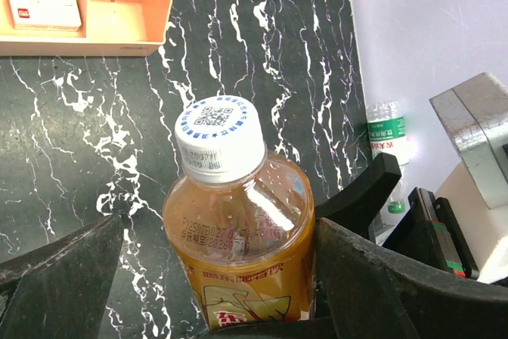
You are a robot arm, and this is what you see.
* **the bottle @ column 239, row 203 z-depth:** 0.125 meters
